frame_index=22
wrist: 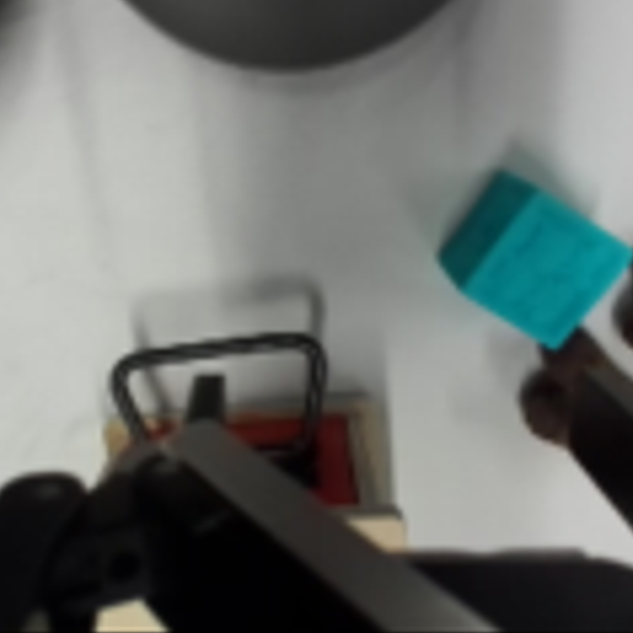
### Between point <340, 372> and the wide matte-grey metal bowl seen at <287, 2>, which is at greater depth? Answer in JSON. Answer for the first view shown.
{"answer": "point <340, 372>"}

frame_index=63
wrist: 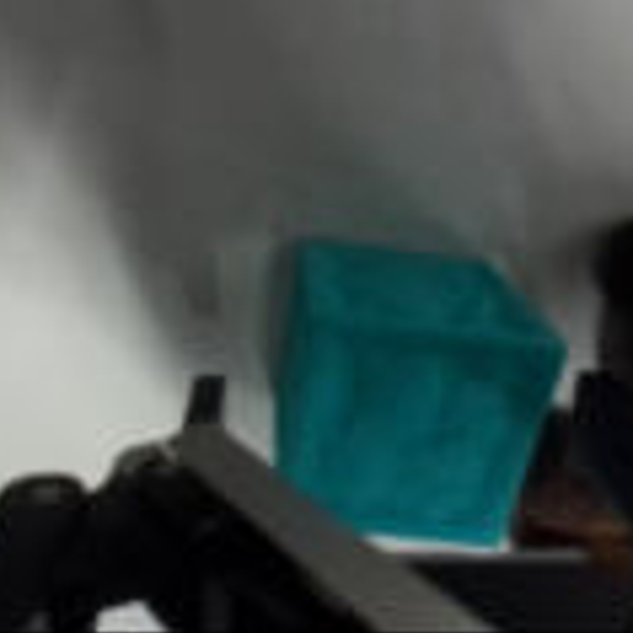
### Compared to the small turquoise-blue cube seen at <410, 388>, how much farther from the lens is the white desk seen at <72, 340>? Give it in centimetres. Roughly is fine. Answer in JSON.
{"answer_cm": 4}

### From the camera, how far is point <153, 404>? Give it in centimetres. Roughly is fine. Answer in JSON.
{"answer_cm": 19}

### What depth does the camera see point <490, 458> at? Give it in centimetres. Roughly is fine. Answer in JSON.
{"answer_cm": 15}

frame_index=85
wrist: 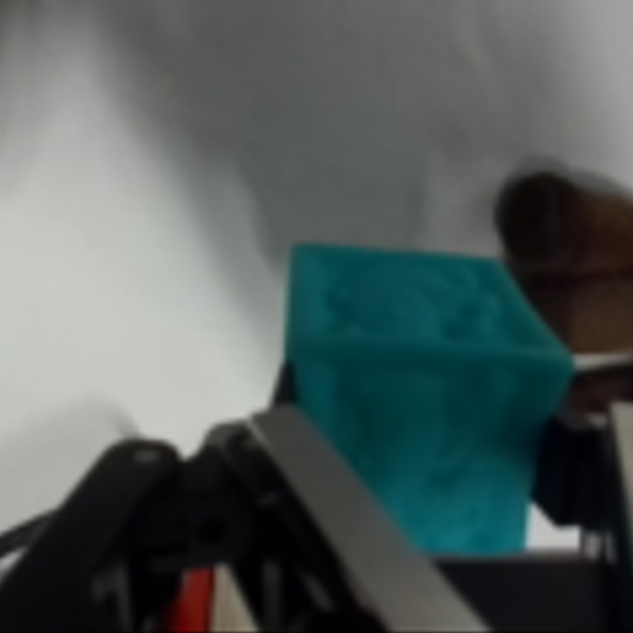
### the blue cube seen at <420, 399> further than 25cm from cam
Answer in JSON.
{"answer": false}

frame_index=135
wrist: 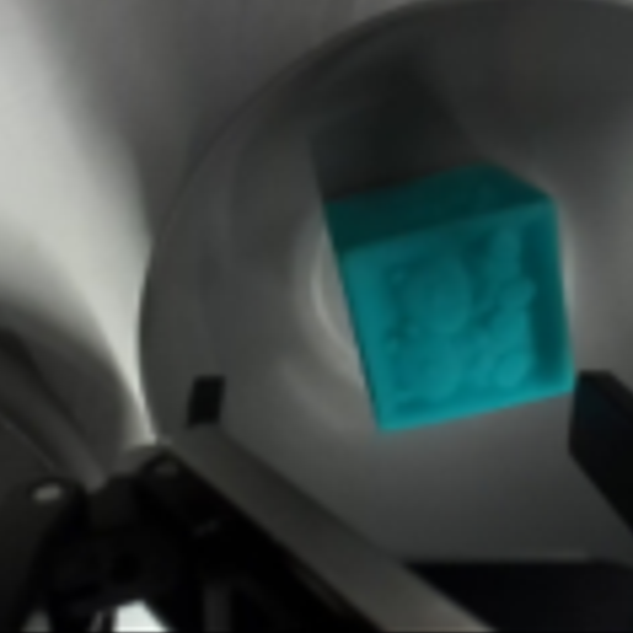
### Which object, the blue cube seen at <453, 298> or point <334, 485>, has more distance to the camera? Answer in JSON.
{"answer": "point <334, 485>"}

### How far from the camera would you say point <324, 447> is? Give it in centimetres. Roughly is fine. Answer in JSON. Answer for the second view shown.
{"answer_cm": 14}

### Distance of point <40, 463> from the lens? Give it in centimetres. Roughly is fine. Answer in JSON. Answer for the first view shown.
{"answer_cm": 37}

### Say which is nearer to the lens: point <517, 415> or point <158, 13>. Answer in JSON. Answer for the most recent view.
{"answer": "point <158, 13>"}

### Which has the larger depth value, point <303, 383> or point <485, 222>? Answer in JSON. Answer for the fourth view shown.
{"answer": "point <303, 383>"}

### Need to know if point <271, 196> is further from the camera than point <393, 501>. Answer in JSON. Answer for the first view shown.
{"answer": false}

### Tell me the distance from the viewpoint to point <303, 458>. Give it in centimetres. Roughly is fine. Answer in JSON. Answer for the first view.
{"answer_cm": 31}

